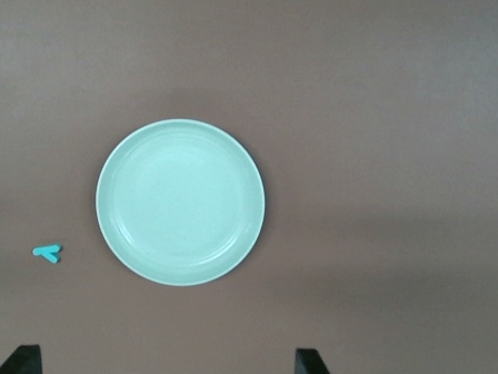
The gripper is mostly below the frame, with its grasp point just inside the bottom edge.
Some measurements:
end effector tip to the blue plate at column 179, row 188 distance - 14 inches
